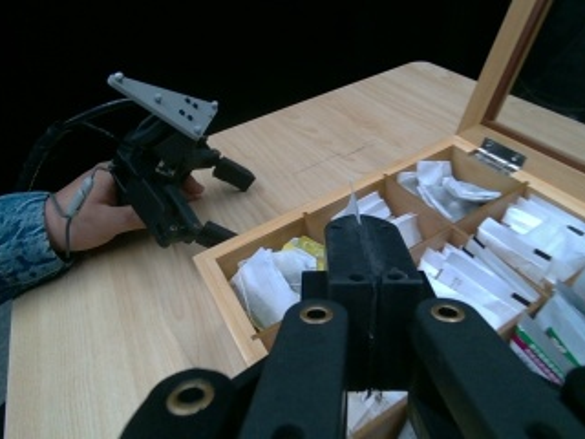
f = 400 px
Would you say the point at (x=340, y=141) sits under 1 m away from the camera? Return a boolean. True
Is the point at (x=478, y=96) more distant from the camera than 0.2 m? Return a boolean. True
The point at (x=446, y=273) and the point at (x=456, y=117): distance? 0.317 m
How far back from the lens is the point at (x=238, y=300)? 0.230 m
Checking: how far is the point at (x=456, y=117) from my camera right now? 0.473 m
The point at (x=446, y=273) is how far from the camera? 0.222 m
